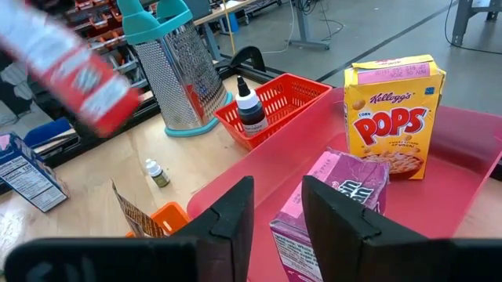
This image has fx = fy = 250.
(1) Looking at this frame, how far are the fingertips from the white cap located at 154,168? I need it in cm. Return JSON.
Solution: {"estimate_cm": 29.7}
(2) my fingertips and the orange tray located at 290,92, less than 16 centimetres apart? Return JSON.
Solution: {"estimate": false}
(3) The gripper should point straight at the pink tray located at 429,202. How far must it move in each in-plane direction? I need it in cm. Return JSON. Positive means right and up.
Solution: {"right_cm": 16.8, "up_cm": -9.1}
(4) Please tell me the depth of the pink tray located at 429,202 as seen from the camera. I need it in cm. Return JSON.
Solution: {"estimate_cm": 25.5}
